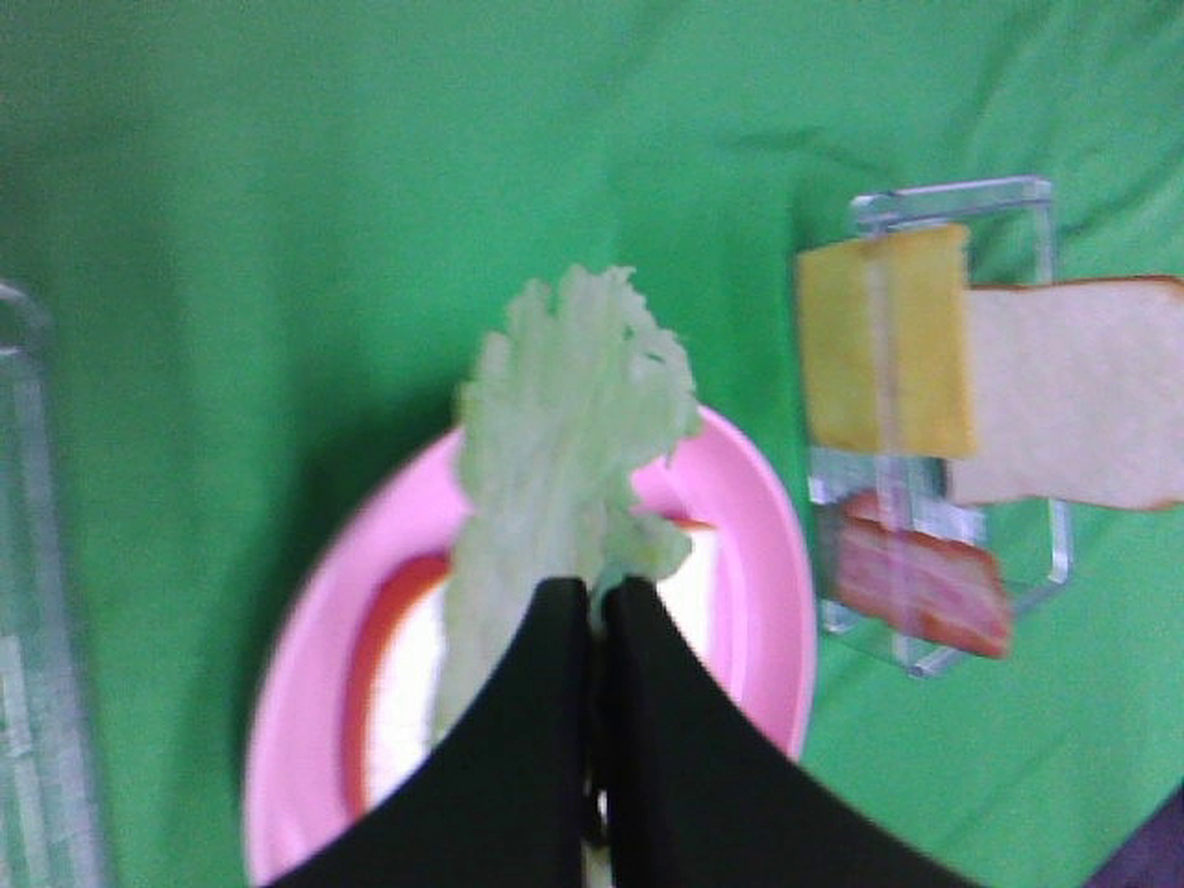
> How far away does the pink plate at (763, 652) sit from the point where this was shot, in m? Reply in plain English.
0.355 m.
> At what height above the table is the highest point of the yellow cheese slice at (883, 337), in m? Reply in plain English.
It reaches 0.079 m.
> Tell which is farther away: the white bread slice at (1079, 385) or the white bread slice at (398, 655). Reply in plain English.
That would be the white bread slice at (1079, 385).
